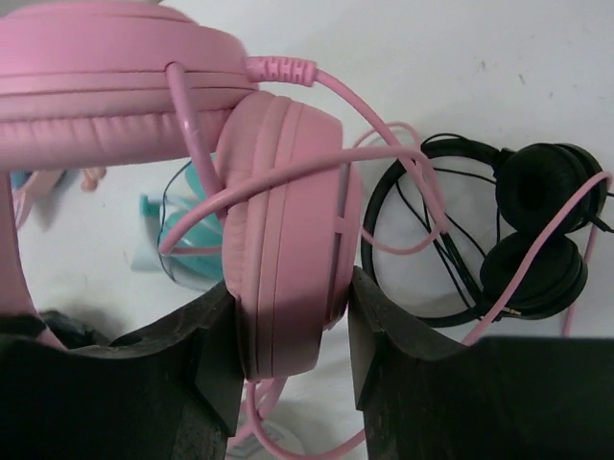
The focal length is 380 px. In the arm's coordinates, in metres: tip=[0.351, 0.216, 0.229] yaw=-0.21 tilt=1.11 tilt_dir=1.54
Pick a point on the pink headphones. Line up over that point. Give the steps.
Pink headphones: pixel (90, 101)
Going straight down, the gripper lands at: (300, 275)
Offset right in the image ≈ -0.033 m
Offset up in the image ≈ 0.044 m
Image right, in the arm's axes = (cos(yaw), sin(yaw)) = (cos(-0.21), sin(-0.21)) = (0.978, -0.208)
Image up, in the arm's axes = (-sin(yaw), cos(yaw)) = (0.208, 0.978)
Move = offset right × image right + offset up × image up = -0.033 × (0.978, -0.208) + 0.044 × (0.208, 0.978) = (-0.023, 0.050) m
Target = tip + move = (0.351, 0.216) + (-0.023, 0.050) = (0.328, 0.266) m
Length of the move = √((-0.023)² + 0.050²) = 0.055 m
Lined up already (within 0.02 m)? 0.055 ≥ 0.02, so no
